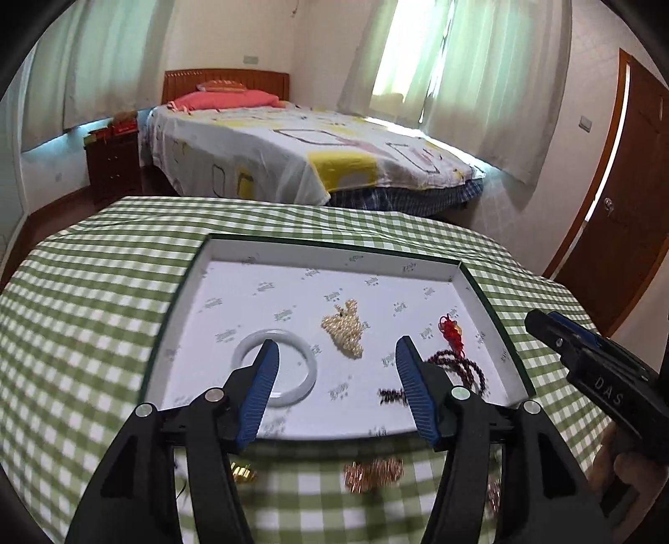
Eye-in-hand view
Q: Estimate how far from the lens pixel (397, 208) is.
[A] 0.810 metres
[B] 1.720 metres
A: A
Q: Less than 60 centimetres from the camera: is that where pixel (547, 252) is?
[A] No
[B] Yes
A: A
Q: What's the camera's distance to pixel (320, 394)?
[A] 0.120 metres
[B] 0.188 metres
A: B
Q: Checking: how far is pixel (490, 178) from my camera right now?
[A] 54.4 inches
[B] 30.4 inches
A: A
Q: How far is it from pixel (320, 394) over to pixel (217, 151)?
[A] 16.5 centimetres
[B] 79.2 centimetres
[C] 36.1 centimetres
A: B
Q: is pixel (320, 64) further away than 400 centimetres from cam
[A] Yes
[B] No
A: B
